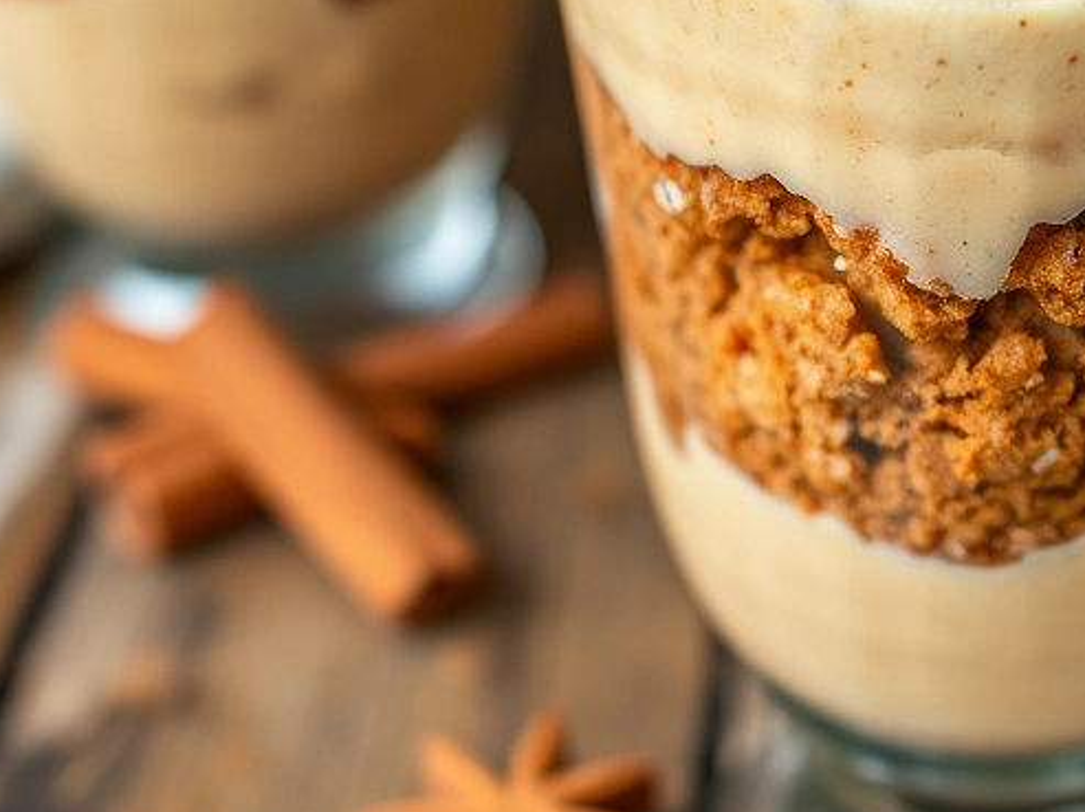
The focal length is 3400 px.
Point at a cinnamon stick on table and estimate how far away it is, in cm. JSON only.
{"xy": [377, 370], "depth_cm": 43.6}
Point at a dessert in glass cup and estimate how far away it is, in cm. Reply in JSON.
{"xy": [991, 243], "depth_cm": 28.4}
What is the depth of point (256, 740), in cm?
37.7
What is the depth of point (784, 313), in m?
0.294
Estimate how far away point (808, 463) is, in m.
0.306
